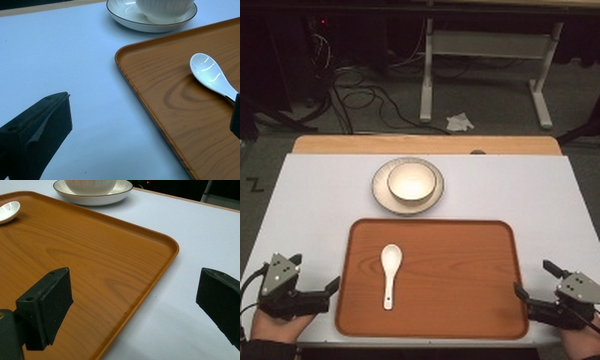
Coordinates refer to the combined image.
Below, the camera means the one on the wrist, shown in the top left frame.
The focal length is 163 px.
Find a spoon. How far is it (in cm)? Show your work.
Position in the image: (212, 76)
Opposite edges: (193, 55), (231, 101)
Apparent size = sqrt((231 - 193)^2 + (101 - 55)^2) = 60 px
True size ≈ 7.8 cm
Depth = focal length * true size / apparent size = 163 * 7.8 / 60 = 21.2 cm
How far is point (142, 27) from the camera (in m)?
0.280
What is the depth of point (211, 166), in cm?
15.2
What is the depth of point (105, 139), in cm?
17.0
